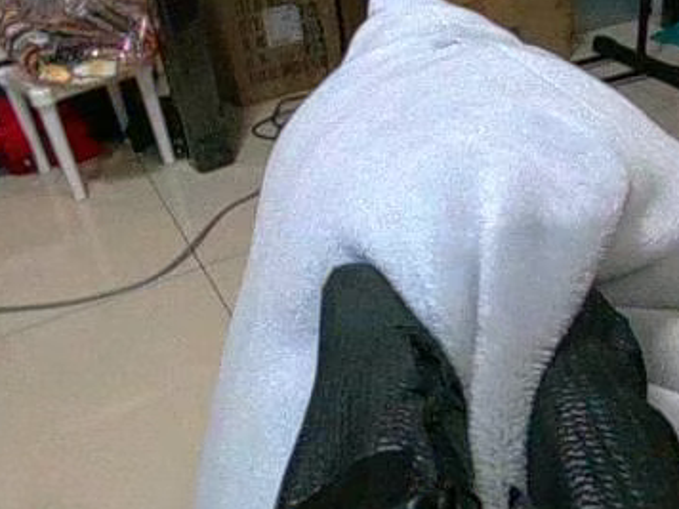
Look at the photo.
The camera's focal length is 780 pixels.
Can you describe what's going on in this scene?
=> Two dark, textured gripper fingers are pressed against a large piece of soft white fabric, which is bunched up between them. Behind it is a shiny tiled floor with a cable running across it, along with some cardboard boxes and other clutter.
Tell me how far into the scene the soft white fleece pillow at column 479, row 195 sits, measured from the camera. A rough figure will do.
=> about 8 centimeters
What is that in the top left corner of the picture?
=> It's a small white stool or table with a pile of shiny, plastic-wrapped items on top.
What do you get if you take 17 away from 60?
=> 43
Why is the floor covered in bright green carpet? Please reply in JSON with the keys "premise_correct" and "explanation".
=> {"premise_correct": false, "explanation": "The floor isn't carpeted in green; it has shiny beige tiles."}
Distance between the surface at column 430, row 429 and the soft white fleece pillow at column 479, row 195 please
A rough figure will do.
=> about 3 centimeters
